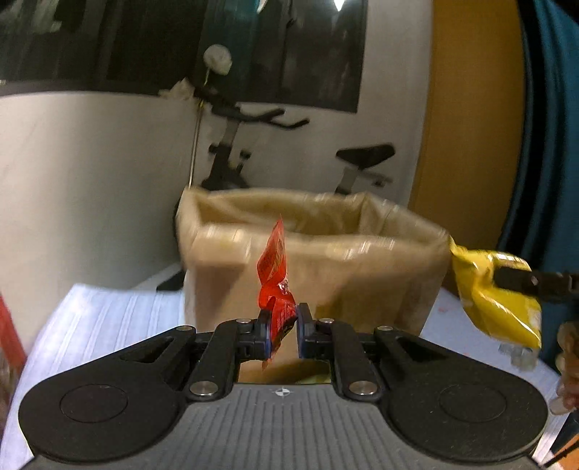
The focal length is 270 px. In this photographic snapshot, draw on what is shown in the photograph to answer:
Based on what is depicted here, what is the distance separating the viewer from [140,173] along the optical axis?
1.166 m

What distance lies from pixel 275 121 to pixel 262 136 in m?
0.125

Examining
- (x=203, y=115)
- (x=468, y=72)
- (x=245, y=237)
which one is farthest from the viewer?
(x=203, y=115)

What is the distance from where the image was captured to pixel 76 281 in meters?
0.895

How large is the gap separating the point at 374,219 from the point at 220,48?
1571 millimetres

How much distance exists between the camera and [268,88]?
1.410 m

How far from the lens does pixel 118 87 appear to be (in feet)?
3.135

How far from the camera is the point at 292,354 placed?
0.827 feet

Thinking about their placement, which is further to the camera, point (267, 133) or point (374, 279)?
point (267, 133)

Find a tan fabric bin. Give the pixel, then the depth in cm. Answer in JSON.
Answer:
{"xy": [326, 268], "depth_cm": 22.1}

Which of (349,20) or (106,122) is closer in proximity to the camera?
(106,122)

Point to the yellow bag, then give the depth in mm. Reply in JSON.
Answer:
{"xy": [496, 293], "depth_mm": 160}

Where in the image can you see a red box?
(9, 333)

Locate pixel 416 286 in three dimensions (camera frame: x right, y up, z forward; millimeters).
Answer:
(145, -49, 274)

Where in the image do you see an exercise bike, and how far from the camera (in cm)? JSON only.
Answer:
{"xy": [224, 159], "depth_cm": 119.2}

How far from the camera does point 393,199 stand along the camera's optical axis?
1228 mm

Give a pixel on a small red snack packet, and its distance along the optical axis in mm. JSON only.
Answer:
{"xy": [276, 268], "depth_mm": 128}

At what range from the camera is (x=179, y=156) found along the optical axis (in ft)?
4.583

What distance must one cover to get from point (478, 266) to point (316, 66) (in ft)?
4.741

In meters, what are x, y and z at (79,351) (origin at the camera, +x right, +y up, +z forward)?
(-0.314, -0.167, 0.297)

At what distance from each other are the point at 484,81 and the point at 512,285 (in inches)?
27.22

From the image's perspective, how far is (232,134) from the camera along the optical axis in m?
1.149

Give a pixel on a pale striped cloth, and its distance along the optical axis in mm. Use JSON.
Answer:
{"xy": [109, 307], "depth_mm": 411}
